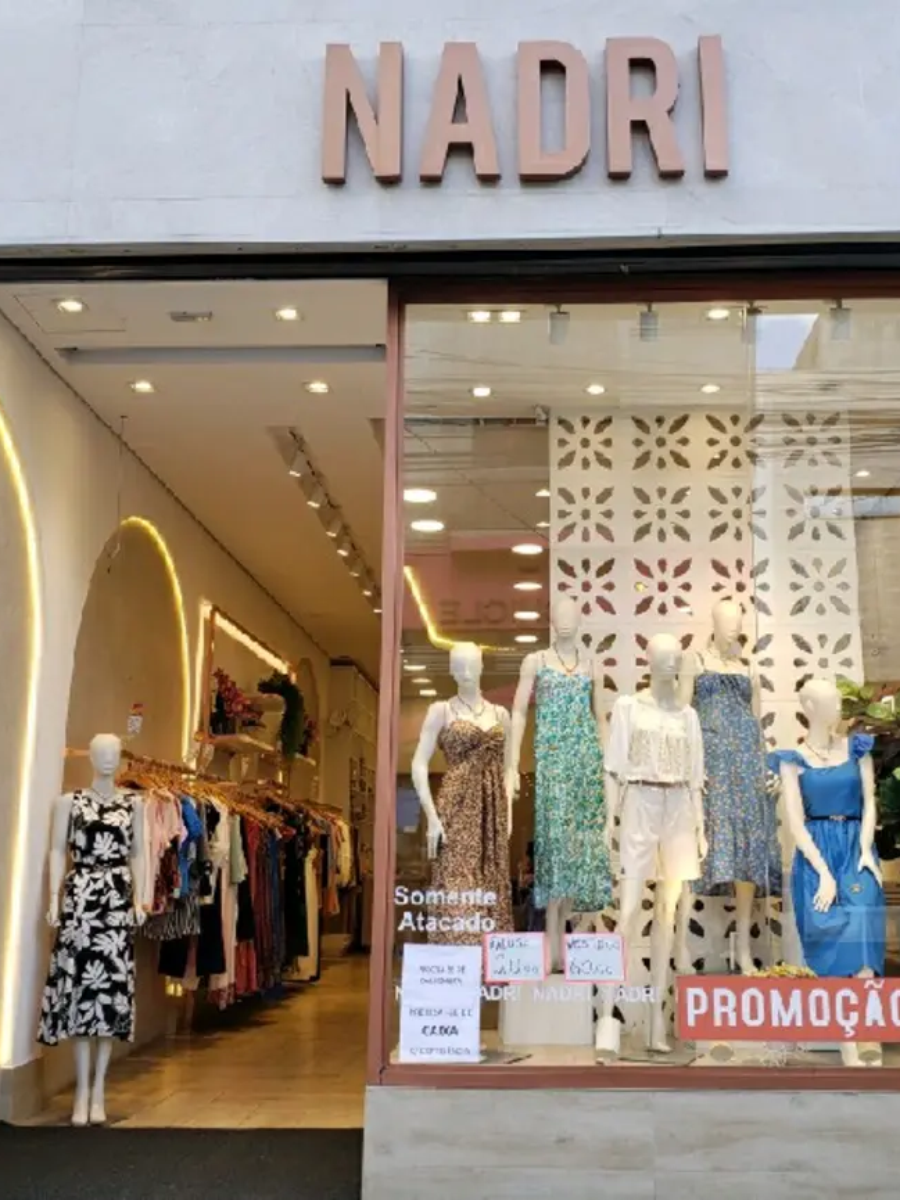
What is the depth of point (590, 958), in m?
4.531
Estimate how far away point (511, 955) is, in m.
4.534
